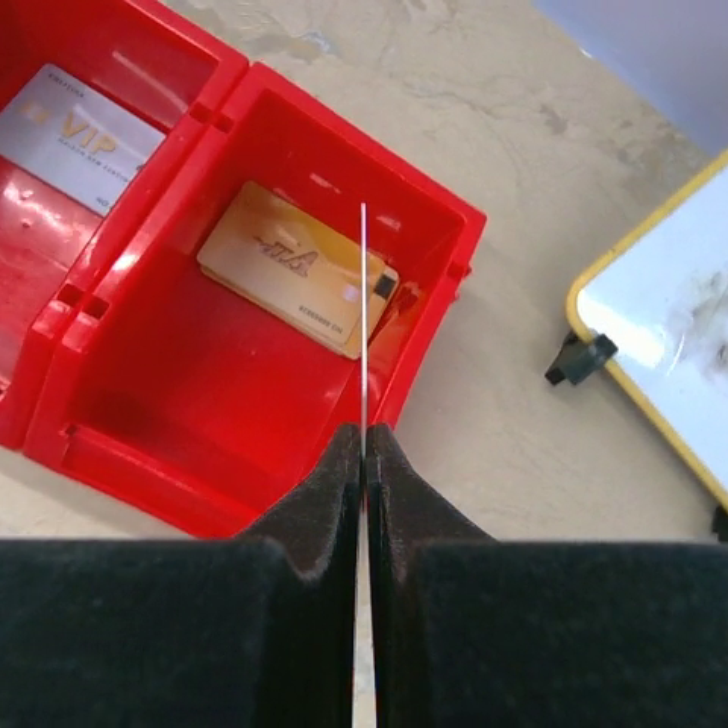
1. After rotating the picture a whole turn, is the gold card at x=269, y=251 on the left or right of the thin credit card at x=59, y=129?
Right
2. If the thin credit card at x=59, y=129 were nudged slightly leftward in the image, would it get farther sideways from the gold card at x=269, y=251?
Yes
